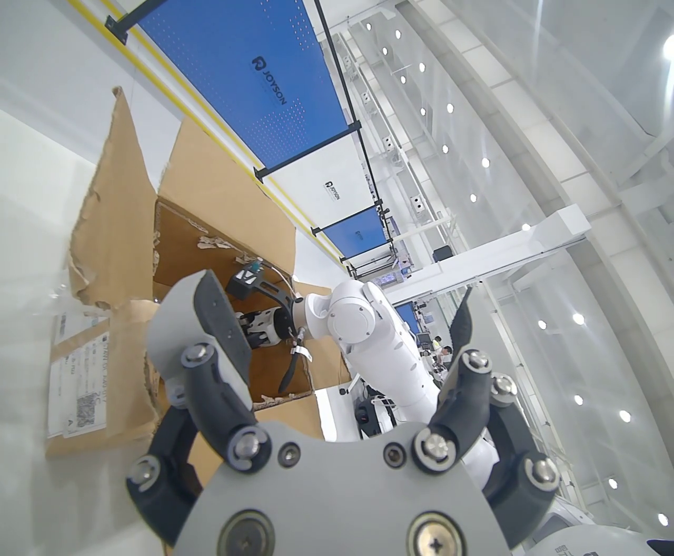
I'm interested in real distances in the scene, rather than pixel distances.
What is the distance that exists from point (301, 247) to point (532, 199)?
480.4cm

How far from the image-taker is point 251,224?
0.41 metres

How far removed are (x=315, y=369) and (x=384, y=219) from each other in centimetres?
360.4

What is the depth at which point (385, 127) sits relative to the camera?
6.68 metres

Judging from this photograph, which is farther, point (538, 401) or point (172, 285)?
point (538, 401)

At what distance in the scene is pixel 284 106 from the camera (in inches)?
77.92

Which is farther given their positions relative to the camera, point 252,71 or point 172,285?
point 252,71

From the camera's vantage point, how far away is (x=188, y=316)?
0.267 ft

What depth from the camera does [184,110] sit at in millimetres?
1670

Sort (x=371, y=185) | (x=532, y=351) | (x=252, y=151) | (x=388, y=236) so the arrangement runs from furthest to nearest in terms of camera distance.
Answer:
1. (x=532, y=351)
2. (x=388, y=236)
3. (x=371, y=185)
4. (x=252, y=151)

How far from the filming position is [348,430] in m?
2.45

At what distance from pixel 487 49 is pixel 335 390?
7381 millimetres

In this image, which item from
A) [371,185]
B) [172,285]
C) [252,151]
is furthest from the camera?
[371,185]

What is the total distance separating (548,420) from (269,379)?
7449 millimetres

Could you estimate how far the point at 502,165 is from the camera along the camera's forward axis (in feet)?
17.57

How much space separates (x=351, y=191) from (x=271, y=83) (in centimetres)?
150.7

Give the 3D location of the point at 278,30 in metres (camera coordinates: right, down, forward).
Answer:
(-0.417, -1.588, 1.520)

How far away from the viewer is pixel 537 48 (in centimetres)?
404.9

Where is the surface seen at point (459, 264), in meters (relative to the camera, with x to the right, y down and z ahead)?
(2.399, -0.287, 5.151)

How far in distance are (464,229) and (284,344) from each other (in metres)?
6.89

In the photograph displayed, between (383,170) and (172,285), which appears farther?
(383,170)

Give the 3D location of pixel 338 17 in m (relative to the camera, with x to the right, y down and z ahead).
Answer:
(-0.125, -6.458, 5.826)

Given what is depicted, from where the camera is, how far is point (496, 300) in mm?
6264
